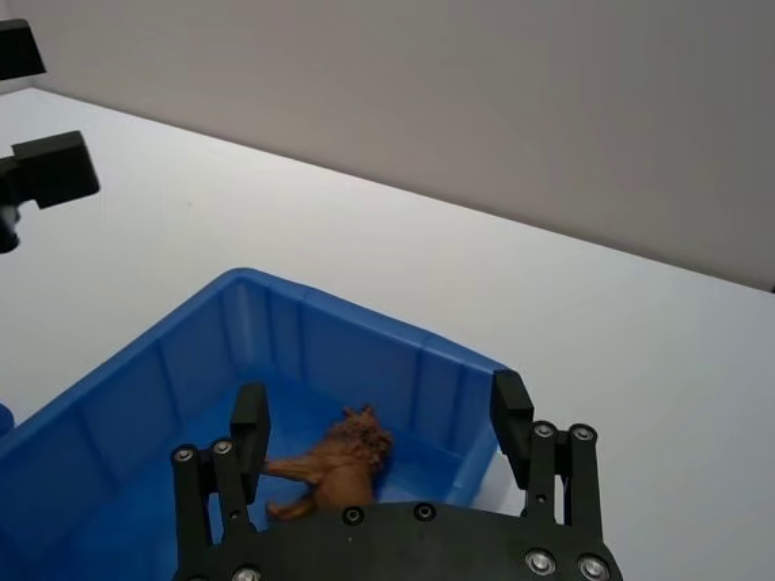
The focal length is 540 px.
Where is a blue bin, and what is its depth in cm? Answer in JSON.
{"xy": [69, 498], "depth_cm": 24.5}
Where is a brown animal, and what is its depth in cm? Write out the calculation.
Position in the image: (341, 466)
Opposite edges: (268, 473), (392, 448)
Size in pixels = sqrt((392 - 268)^2 + (473 - 448)^2) = 126 px
Physical size ≈ 6.5 cm
Distance from the camera = focal length * physical size / size in pixels = 540 * 6.5 / 126 = 27.9 cm
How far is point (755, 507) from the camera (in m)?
0.283
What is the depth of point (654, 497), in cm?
28.6
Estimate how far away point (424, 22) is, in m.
0.474
